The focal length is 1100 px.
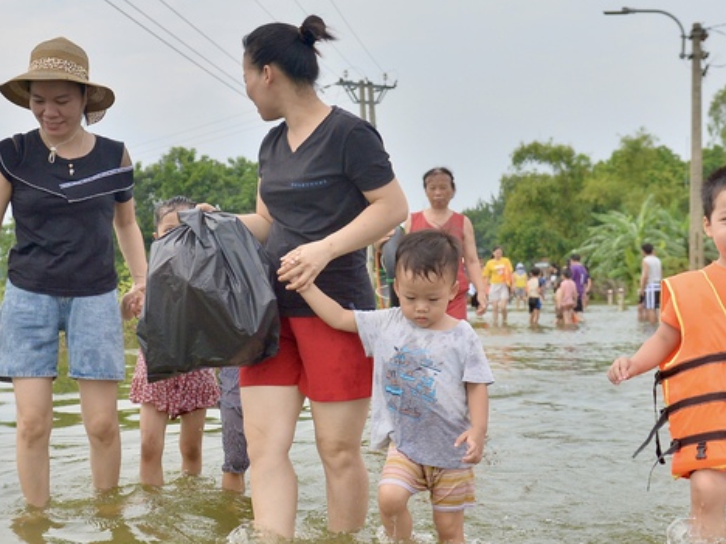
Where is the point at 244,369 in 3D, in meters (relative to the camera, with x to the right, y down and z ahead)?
(-0.47, 0.39, 4.39)

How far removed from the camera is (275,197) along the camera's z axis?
170 inches

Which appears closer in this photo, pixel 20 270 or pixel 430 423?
pixel 430 423

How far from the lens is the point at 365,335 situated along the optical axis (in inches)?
167

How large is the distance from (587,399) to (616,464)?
3603 millimetres

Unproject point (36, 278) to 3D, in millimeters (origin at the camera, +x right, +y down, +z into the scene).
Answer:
(-1445, 28, 4944)

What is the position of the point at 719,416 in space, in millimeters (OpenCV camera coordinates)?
(1385, 561, 4210)

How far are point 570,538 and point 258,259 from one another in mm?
1884

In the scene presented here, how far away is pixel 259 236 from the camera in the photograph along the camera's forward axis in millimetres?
4568

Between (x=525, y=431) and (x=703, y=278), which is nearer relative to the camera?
(x=703, y=278)

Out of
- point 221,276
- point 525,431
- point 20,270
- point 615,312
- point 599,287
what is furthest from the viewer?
point 599,287

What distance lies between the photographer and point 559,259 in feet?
222

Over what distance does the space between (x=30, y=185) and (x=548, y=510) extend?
2.91 metres

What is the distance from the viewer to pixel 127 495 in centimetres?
558

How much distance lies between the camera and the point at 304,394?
4.35 m

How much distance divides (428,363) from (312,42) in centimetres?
133

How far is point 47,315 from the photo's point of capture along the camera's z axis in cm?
495

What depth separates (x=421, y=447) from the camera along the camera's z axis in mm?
4226

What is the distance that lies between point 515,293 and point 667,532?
30.8 metres

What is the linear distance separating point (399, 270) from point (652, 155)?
240 ft

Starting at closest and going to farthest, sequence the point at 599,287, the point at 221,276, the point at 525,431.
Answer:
the point at 221,276, the point at 525,431, the point at 599,287

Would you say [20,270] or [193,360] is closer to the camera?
[193,360]

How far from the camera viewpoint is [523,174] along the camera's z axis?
242 feet
